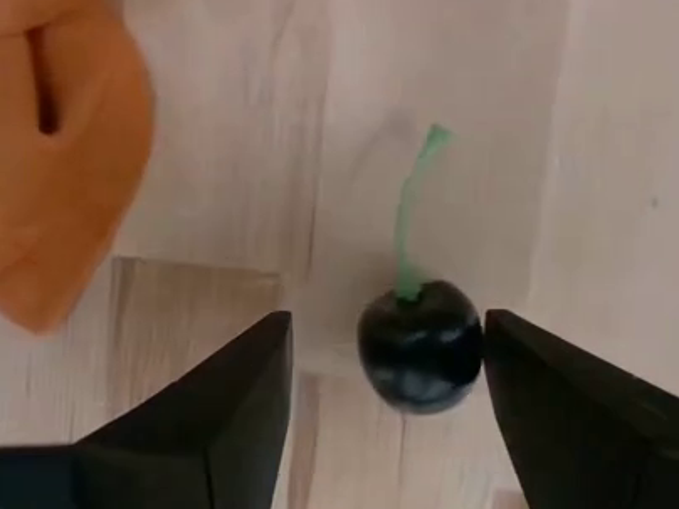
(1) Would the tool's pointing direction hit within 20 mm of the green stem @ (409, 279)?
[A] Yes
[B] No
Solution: A
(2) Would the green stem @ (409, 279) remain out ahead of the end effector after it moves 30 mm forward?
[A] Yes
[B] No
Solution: B
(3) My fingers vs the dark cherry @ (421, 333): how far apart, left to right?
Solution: Right 4 mm
